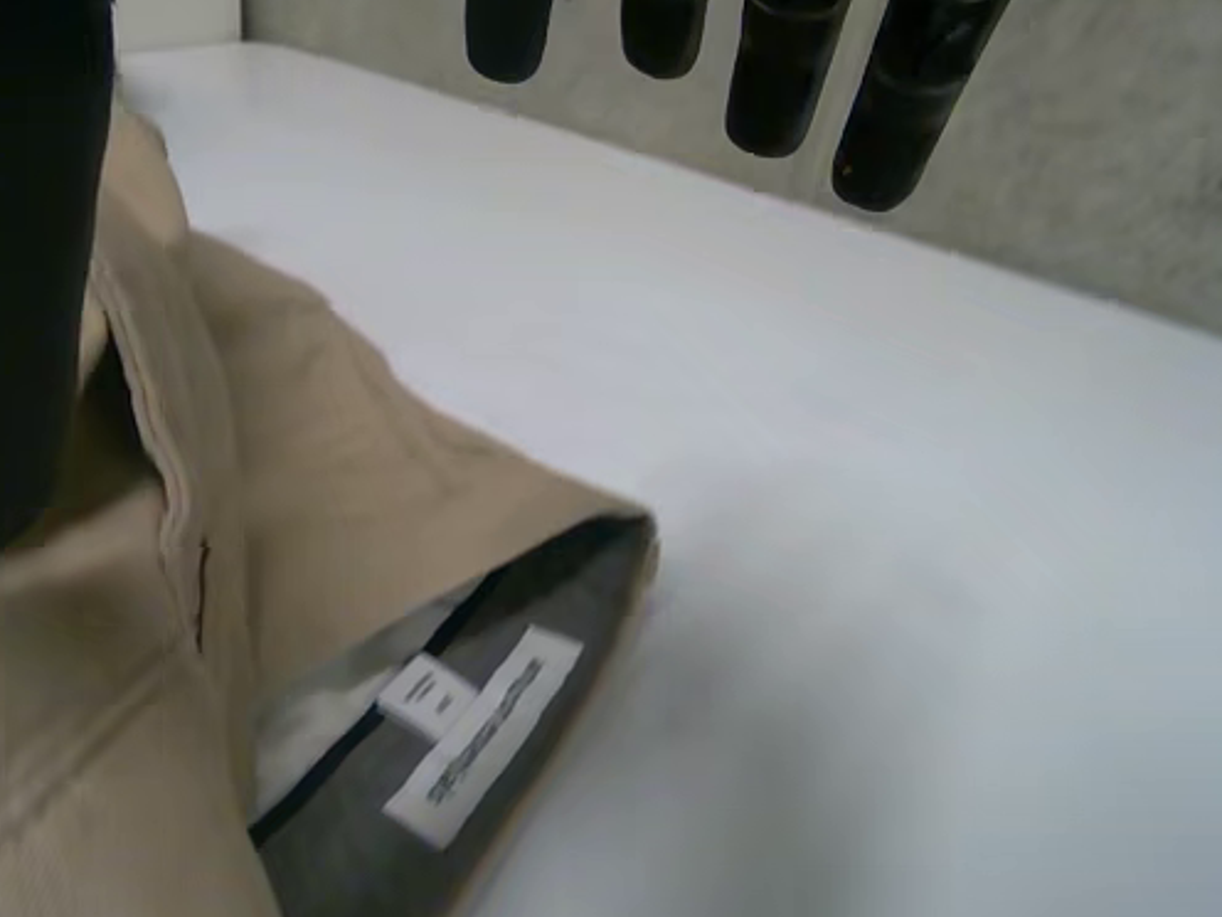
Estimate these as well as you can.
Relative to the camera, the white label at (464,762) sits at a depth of twenty-three centimetres.
